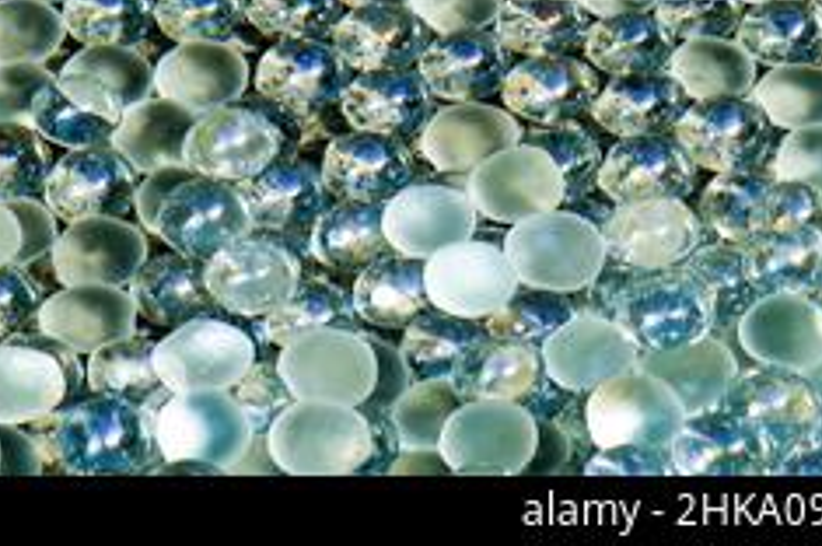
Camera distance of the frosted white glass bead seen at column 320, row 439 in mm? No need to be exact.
725 mm.
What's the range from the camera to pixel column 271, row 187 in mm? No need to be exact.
775 mm.
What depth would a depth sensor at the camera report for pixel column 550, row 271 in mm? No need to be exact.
753 mm.
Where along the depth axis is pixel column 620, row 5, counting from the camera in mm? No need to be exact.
814 mm.
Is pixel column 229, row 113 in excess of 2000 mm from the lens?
No.
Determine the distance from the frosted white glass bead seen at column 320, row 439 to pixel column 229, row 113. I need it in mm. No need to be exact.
79 mm.
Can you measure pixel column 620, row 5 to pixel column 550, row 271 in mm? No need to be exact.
77 mm.
